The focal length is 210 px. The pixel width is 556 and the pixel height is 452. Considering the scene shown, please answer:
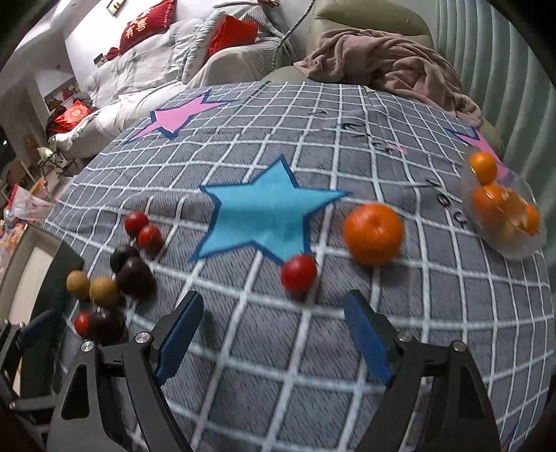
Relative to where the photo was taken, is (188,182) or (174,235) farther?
(188,182)

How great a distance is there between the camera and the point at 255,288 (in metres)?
0.131

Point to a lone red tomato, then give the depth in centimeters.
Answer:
(299, 273), 11.7 centimeters

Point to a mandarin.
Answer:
[374,234]

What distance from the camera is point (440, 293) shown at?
110 millimetres

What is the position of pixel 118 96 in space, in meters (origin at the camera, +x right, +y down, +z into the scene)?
(-1.473, -1.351, 1.294)

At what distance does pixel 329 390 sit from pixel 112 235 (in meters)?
0.225

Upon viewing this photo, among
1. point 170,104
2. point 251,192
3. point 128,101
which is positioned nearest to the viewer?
point 251,192

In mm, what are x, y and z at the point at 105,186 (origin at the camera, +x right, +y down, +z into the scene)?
(-238, -73, 229)

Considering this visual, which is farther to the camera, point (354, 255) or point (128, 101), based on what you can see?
point (128, 101)

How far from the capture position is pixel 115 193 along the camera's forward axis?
0.705 ft

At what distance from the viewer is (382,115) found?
0.845 feet

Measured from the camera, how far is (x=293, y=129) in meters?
0.241

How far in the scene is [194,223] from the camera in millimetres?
166

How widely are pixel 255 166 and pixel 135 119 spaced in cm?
124.9

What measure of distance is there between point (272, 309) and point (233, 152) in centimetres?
17.6

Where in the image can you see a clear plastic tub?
[514, 243]

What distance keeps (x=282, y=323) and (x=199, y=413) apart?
0.076 m

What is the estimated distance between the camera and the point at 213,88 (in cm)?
41.7

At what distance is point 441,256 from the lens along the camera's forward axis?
0.414 ft
